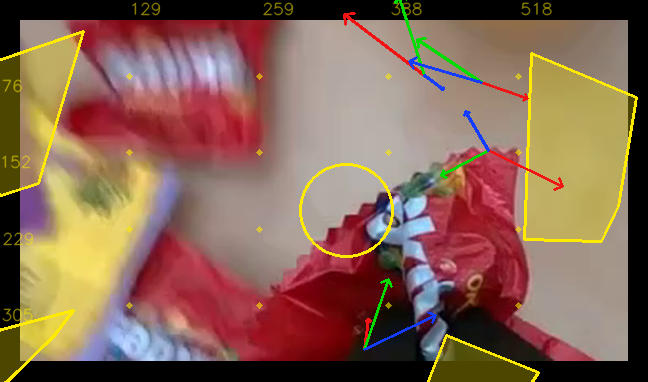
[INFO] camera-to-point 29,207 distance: 20.8 centimetres
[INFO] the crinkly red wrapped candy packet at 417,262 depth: 9.2 centimetres
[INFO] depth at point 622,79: 20.4 centimetres
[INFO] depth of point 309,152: 20.9 centimetres
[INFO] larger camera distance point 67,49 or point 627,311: point 67,49
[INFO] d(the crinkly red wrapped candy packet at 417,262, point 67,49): 18.6 centimetres
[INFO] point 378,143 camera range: 20.8 centimetres
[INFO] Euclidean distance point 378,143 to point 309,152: 2.7 centimetres
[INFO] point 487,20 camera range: 21.1 centimetres
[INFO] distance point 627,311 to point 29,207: 22.6 centimetres
